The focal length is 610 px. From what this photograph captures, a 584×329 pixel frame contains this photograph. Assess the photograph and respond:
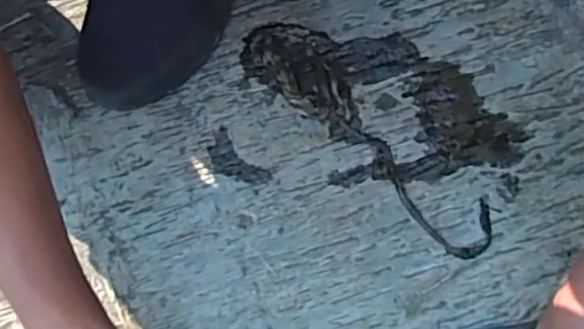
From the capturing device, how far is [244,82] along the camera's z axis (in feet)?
1.658

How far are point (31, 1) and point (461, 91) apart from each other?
0.379 m

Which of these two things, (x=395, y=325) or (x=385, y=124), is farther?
(x=385, y=124)

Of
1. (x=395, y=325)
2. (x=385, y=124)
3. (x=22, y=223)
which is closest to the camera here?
(x=22, y=223)

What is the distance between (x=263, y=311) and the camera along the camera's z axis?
0.456 m

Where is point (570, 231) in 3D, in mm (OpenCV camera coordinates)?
(212, 51, 472)

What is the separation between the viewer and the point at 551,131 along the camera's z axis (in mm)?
496

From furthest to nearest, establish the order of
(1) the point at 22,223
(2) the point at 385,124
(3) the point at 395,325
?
(2) the point at 385,124, (3) the point at 395,325, (1) the point at 22,223

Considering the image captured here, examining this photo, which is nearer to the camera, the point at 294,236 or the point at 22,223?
the point at 22,223

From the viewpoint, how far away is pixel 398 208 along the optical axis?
0.475 m

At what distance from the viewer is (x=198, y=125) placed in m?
0.498

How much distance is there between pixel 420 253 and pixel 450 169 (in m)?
0.072

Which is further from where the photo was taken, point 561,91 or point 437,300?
point 561,91

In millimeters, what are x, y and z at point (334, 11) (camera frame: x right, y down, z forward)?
(37, -132, 525)

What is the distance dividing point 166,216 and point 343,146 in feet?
0.494

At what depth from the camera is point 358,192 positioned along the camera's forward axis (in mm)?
479

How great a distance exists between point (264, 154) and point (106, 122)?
0.439ft

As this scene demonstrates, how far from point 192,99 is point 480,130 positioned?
23.4 centimetres

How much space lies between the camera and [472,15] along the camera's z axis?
1.726 ft

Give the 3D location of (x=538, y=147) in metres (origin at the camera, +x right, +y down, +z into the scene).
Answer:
(0.196, -0.014, 0.491)

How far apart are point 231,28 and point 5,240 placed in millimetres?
265

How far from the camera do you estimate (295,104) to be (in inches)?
19.34

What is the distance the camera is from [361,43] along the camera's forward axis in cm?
51.6
